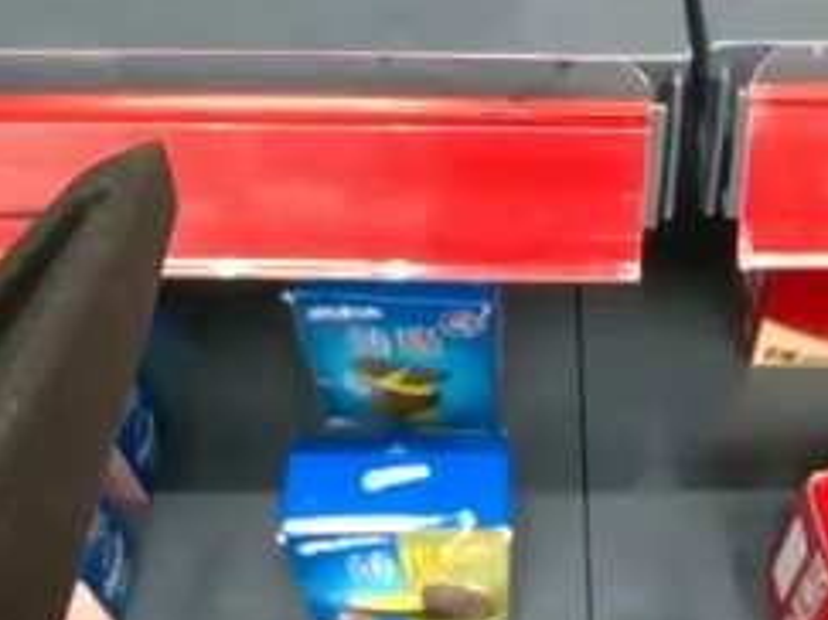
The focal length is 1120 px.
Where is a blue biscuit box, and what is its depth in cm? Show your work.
Position in the image: (393, 512)
Opposite edges: (281, 534), (509, 534)
Size in the image = 509 - 281 = 228 px
True size ≈ 9.6 cm
Distance from the camera = focal length · true size / size in the image = 1120 · 9.6 / 228 = 47.2 cm
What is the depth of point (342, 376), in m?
0.550
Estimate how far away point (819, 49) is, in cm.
23.2
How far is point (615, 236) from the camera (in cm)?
24.5
